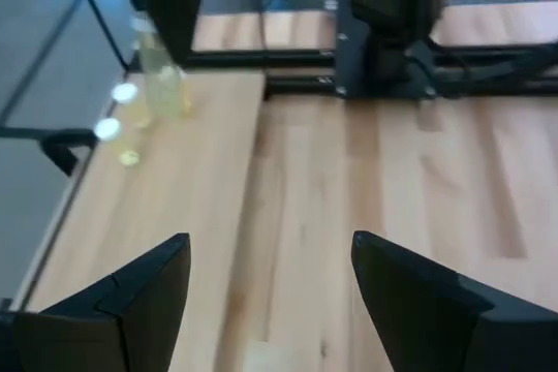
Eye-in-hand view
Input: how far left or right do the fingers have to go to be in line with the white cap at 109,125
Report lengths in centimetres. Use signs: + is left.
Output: 14.8
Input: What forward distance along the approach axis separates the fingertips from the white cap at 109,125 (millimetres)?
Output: 252
